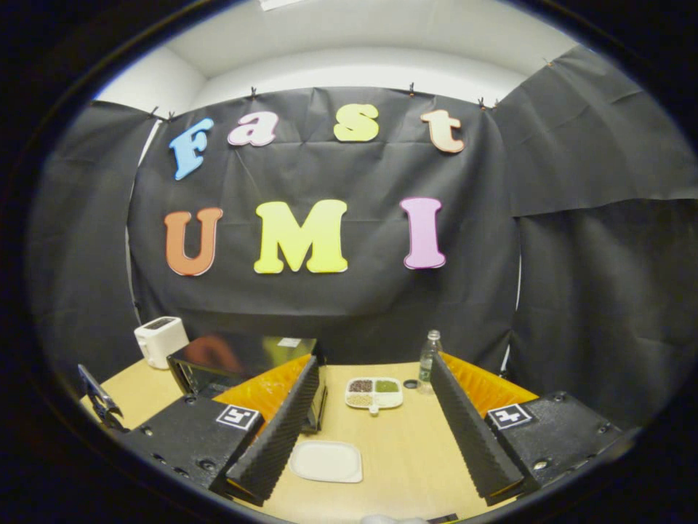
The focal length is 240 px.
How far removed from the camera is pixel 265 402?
8.7cm

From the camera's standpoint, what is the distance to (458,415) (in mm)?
76

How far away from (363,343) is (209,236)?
0.78 metres

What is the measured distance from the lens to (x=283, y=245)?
2.815ft

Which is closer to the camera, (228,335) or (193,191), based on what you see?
(228,335)

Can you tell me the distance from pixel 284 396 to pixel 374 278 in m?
0.76

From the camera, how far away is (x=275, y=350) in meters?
0.51

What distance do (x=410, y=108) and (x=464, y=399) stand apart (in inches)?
48.26

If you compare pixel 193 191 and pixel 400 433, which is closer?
pixel 400 433

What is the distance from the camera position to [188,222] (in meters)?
0.79

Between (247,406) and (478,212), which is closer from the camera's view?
(247,406)

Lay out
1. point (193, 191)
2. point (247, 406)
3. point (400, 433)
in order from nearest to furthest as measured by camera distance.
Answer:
1. point (247, 406)
2. point (400, 433)
3. point (193, 191)

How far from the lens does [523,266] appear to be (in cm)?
76.9

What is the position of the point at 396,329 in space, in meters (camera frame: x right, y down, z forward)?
(0.179, 0.293, 0.845)

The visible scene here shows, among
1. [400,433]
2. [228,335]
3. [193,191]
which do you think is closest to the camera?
[400,433]

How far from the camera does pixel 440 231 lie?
2.749ft

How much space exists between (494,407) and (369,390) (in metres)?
0.60

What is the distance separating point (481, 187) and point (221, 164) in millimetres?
1138

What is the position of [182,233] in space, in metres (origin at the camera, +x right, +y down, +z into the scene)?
(-0.711, -0.140, 0.788)

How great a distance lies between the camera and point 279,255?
863 millimetres

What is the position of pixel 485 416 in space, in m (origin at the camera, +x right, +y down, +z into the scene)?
(0.053, 0.071, 0.061)

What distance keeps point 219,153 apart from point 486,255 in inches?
49.88

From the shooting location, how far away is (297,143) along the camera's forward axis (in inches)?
33.44
